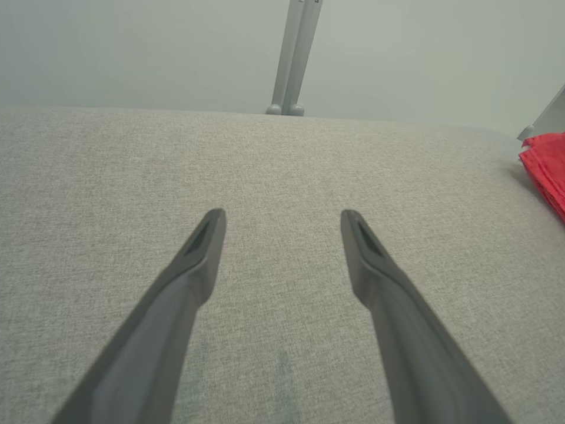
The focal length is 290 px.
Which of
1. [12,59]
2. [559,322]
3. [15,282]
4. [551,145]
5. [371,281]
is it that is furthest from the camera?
[12,59]

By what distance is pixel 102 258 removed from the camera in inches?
7.01

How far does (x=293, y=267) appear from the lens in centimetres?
20.6

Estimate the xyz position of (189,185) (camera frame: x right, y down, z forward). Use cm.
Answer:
(-7.8, -2.3, 24.0)

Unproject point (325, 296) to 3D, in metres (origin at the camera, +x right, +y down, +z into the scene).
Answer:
(0.029, 0.057, 0.196)

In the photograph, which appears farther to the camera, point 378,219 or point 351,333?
point 378,219

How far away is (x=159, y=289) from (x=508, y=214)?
14.56 inches

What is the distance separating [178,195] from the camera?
229mm

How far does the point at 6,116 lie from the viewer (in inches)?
10.28

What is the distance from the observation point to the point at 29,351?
137 mm

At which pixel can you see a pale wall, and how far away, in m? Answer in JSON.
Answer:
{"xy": [74, 46], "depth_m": 0.478}

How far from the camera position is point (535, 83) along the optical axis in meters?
0.876

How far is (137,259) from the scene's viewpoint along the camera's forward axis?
18.3 cm

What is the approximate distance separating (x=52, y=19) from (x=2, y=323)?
535 mm

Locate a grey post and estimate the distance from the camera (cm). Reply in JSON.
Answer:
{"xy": [297, 52], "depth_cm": 62.0}

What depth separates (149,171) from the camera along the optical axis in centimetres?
24.2

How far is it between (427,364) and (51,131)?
1.099ft

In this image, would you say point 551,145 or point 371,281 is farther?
point 551,145

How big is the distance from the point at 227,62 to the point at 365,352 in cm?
59.6
